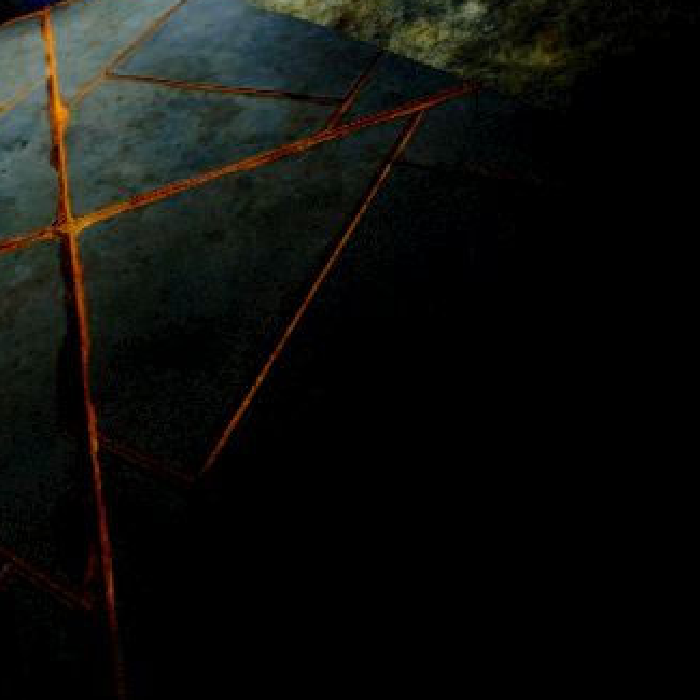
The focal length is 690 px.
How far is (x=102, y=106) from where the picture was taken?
350 cm

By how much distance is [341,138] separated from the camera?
3.03 meters

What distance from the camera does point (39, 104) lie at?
361cm

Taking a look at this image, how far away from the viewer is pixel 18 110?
3.60m

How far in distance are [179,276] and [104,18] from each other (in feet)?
9.07

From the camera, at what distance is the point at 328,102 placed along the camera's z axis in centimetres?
323

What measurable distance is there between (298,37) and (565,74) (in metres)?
1.48

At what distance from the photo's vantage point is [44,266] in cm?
272

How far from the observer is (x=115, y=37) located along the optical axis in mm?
4019

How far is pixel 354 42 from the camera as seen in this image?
3.55 m

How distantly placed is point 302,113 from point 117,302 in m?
1.34

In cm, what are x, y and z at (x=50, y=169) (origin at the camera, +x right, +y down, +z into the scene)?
(-151, -91, 318)

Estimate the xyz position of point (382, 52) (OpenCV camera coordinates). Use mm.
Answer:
(162, -1540, 3445)

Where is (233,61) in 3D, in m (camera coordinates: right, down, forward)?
(-0.64, -1.62, 3.61)

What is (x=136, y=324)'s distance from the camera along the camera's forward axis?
247 centimetres

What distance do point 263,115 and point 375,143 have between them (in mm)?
631
